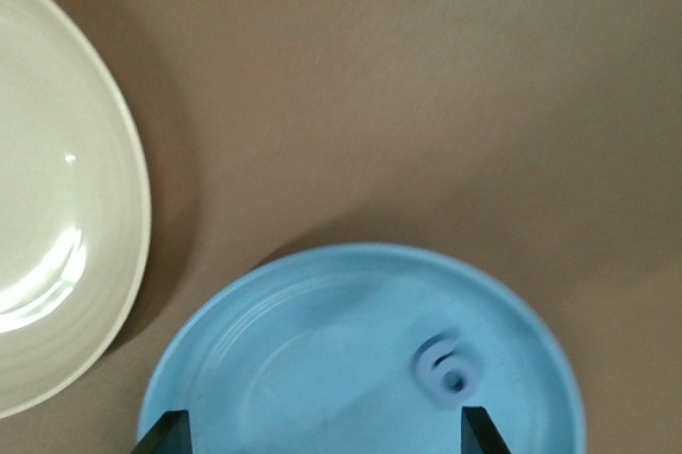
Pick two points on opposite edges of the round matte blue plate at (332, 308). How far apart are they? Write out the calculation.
Real size ~ 18.4 cm
Edges: (147, 388), (578, 388)
Size in pixels = 578 - 147 = 431 px
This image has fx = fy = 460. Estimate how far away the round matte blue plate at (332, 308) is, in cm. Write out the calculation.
Distance from the camera = focal length * real size / size in pixels = 460 * 18.4 / 431 = 19.6 cm
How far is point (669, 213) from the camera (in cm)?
21.2
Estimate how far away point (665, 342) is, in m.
0.225
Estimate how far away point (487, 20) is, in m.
0.195
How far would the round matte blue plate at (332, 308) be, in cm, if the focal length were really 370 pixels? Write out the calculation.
Distance from the camera = focal length * real size / size in pixels = 370 * 18.4 / 431 = 15.8 cm
